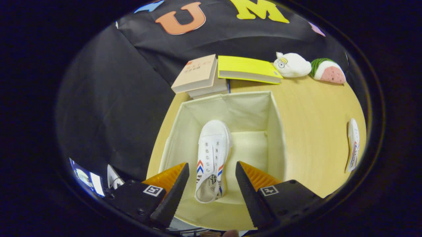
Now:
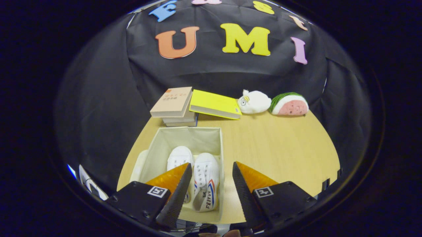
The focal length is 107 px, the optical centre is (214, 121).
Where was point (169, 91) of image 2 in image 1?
[190, 63]
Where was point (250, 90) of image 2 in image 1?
[284, 52]
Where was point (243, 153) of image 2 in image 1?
[291, 127]
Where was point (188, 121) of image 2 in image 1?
[219, 90]
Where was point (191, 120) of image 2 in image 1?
[222, 89]
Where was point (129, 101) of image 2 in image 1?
[148, 85]
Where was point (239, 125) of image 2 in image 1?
[282, 91]
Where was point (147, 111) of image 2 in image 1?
[170, 90]
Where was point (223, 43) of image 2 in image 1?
[235, 11]
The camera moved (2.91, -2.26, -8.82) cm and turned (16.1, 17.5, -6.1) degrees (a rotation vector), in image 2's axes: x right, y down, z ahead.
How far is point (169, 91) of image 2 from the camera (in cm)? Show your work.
Match in image 1: (190, 63)
Lens distortion: too large to triangulate
Estimated depth ≈ 58.4 cm
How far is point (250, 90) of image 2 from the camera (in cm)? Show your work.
Match in image 1: (284, 52)
Lens distortion: too large to triangulate
Estimated depth ≈ 73.7 cm
